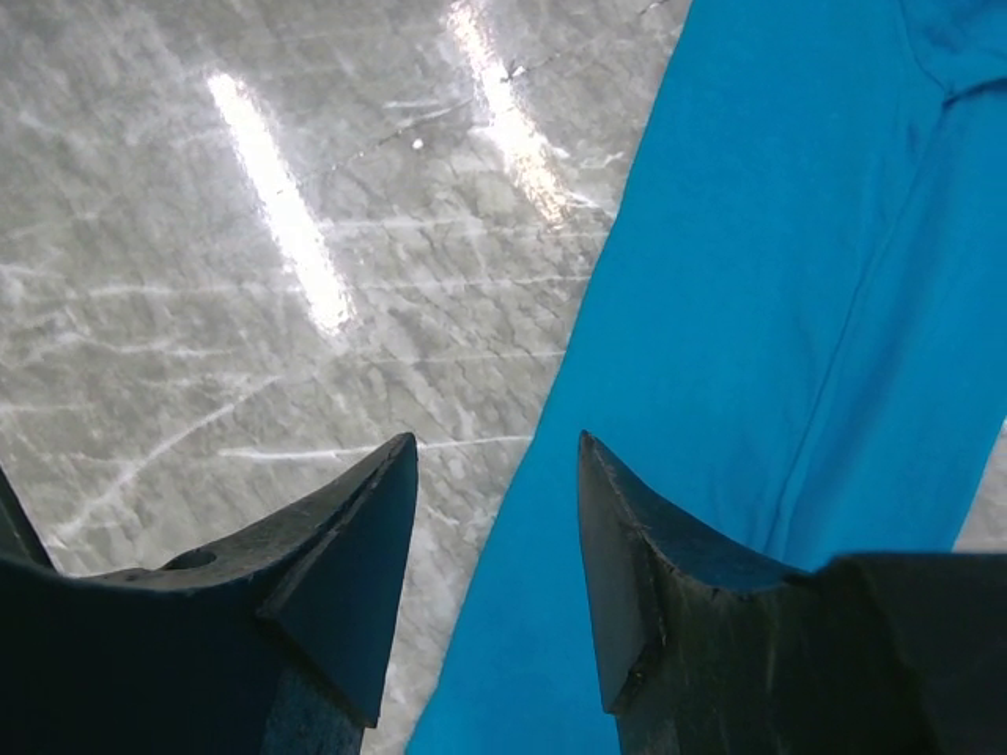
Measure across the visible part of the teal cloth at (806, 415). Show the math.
True size ~ 19.8 cm
Endpoints: (575, 327), (978, 481)
Apparent size = sqrt((978 - 575)**2 + (481 - 327)**2) = 431 px
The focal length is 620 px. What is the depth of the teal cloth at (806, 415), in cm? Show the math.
Distance = focal length * true size / apparent size = 620 * 19.8 / 431 = 28.5 cm
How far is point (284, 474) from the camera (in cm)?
29.7
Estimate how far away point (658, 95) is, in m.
0.274
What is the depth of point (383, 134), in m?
0.283
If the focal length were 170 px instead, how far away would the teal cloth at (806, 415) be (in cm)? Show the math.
Distance = focal length * true size / apparent size = 170 * 19.8 / 431 = 7.8 cm
